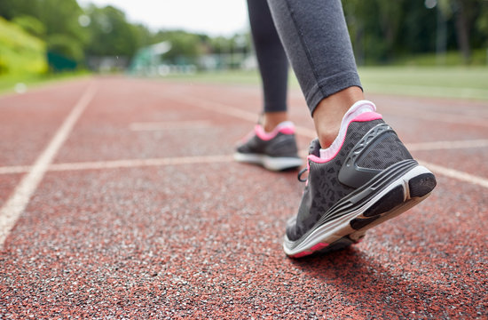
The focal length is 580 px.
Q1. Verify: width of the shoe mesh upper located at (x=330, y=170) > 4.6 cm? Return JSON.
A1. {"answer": true}

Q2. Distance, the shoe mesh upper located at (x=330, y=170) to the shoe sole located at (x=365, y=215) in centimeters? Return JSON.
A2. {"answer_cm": 8.2}

